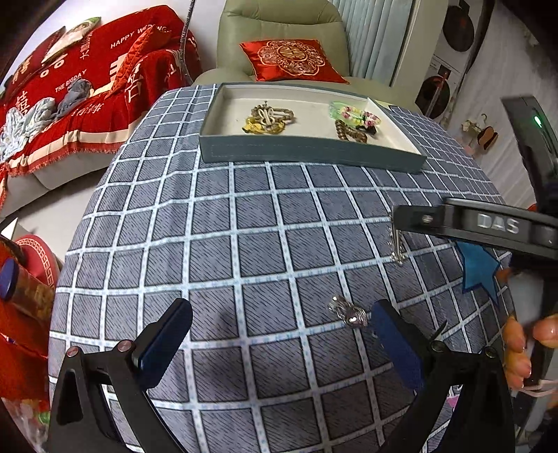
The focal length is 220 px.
### Let me know the depth of the surface at [253, 145]. Answer in cm. Answer in a sentence.
The camera sees the surface at [253, 145] at a depth of 20.7 cm.

### Seen from the camera, which is farther off, the grey-walled jewelry tray near [307, 151] or the silver heart pendant near [348, 312]? Answer in a sentence.
When the grey-walled jewelry tray near [307, 151] and the silver heart pendant near [348, 312] are compared by camera distance, the farther is the grey-walled jewelry tray.

### farther from camera: the surface at [156, 323] or the checked tablecloth near [243, 244]? Answer in a sentence.
Of the two, the surface at [156, 323] and the checked tablecloth near [243, 244], the farther is the checked tablecloth near [243, 244].

